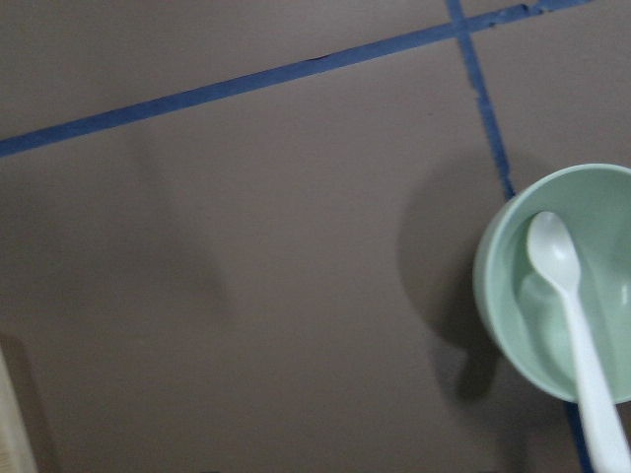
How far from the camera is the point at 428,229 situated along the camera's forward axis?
11.79 inches

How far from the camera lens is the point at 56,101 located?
10.95 inches

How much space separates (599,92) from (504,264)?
5.55 inches

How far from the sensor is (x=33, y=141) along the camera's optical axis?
276 mm

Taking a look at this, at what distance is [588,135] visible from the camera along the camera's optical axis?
31.0cm

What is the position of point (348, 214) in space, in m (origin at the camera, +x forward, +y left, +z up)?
(0.295, -0.021, 0.016)

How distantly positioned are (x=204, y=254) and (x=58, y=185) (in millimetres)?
97

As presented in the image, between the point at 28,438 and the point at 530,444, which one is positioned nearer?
the point at 28,438

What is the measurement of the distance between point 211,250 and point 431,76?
0.594 ft

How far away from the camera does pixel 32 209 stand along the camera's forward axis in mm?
277

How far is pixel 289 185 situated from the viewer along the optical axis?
0.956 feet

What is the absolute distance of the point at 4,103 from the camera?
27.5 cm

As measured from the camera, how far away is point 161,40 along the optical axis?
11.18 inches

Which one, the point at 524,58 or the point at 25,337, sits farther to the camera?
the point at 524,58

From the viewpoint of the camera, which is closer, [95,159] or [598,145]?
[95,159]

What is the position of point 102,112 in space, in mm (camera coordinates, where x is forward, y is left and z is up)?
(280, 131, 77)

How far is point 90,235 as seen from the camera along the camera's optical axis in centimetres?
28.0

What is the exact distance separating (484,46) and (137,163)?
0.24 meters

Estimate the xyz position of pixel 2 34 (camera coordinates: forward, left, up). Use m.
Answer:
(0.276, 0.190, 0.124)

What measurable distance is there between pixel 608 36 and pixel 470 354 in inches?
9.29

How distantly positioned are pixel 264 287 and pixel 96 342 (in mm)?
108
